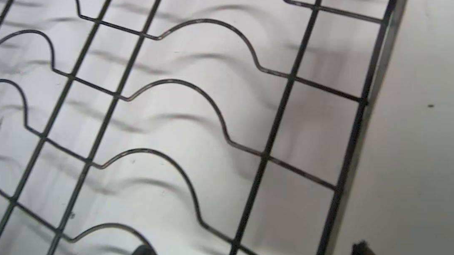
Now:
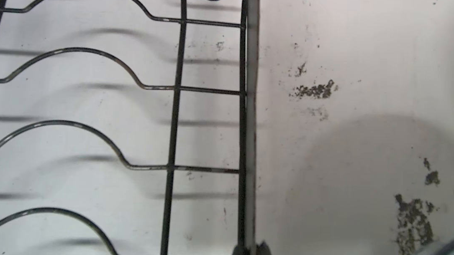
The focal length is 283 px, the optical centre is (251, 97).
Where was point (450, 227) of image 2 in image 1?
out of view
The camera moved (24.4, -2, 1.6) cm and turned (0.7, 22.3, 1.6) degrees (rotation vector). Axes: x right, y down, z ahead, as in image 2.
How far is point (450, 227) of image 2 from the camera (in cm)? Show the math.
In image 1: out of view, so can't triangulate
Estimated depth ≈ 15.4 cm
